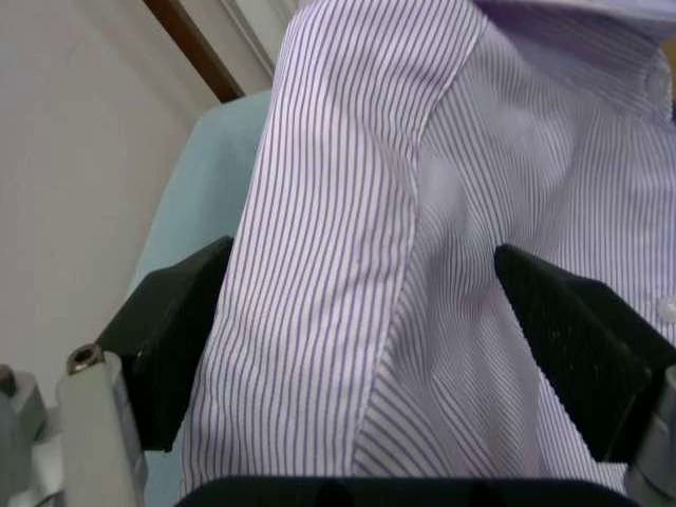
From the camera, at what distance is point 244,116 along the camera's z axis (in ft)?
2.033

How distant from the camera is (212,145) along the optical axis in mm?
596

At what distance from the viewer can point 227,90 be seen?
0.666 metres

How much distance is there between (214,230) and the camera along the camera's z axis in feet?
1.730
